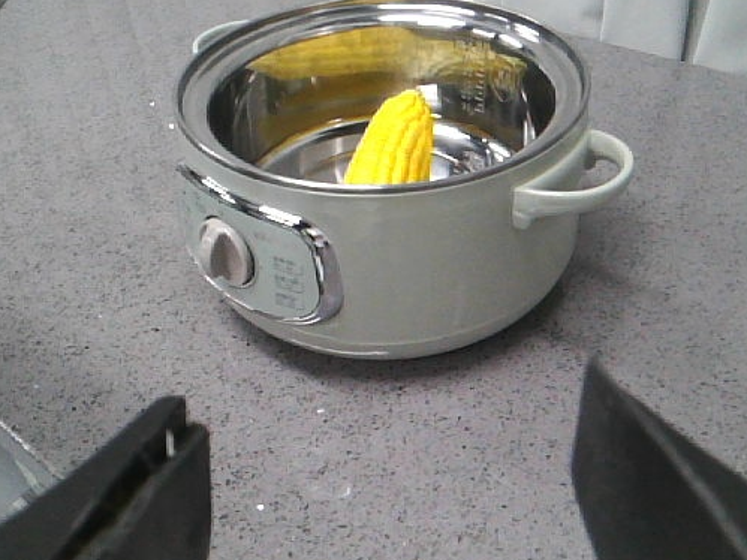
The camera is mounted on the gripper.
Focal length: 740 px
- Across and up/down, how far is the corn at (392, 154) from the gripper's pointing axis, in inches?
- Right: 0.3 inches, down: 1.3 inches
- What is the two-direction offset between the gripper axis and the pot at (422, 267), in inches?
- Right: 0.8 inches, down: 2.8 inches
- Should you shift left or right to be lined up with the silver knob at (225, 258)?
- Left
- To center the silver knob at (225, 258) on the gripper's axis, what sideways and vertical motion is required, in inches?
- Left: 3.2 inches, down: 2.8 inches
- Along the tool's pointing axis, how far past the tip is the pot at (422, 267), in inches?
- 9.5 inches
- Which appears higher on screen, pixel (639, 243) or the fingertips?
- Pixel (639, 243)
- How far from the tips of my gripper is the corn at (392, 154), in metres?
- 0.331 metres
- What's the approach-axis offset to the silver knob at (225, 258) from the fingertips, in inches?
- 10.2 inches
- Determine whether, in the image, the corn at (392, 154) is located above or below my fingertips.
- Above
